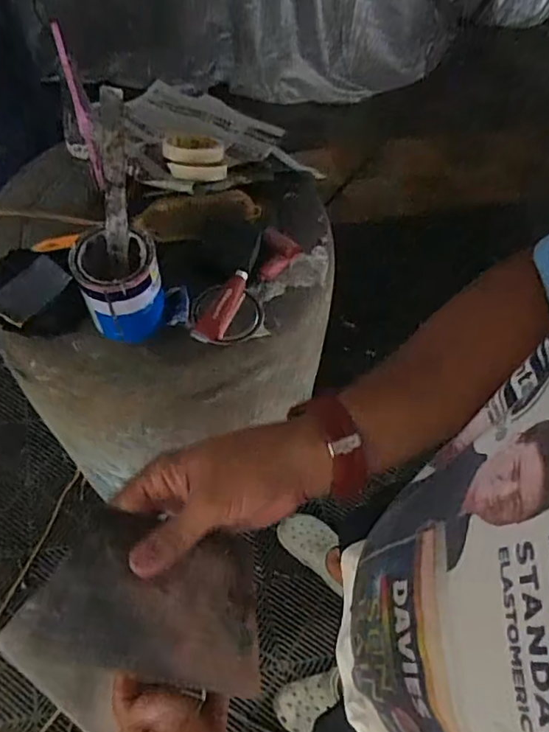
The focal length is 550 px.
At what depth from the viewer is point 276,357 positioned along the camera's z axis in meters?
0.791

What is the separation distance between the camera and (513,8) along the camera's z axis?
94.44 inches

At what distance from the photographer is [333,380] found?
6.057ft

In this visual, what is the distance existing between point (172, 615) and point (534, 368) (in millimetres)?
273

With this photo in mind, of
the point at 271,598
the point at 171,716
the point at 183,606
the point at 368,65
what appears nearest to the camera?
the point at 171,716

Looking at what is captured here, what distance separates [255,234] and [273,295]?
0.095m

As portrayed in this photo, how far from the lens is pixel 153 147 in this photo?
89.3 cm

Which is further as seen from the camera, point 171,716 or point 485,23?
point 485,23

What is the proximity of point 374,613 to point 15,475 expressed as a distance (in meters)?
1.344

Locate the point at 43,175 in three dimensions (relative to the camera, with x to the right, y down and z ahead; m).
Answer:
(-0.400, -0.321, 0.961)

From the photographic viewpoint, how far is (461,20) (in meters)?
2.385

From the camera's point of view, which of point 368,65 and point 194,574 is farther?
point 368,65

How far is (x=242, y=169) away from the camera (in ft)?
2.931

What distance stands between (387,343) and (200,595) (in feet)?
6.166

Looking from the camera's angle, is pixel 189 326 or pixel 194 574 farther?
pixel 189 326

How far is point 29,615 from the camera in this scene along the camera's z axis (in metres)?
0.401

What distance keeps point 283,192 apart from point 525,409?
0.638 metres

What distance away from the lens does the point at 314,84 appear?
2.470 m

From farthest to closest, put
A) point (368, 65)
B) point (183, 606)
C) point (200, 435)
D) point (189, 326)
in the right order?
1. point (368, 65)
2. point (200, 435)
3. point (189, 326)
4. point (183, 606)

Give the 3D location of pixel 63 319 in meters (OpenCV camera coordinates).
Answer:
(-0.296, -0.061, 0.759)

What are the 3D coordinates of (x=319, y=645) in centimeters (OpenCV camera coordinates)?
(10.8, 69.3, 131.5)

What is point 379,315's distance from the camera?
6.859 feet

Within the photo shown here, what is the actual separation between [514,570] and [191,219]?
67.0cm
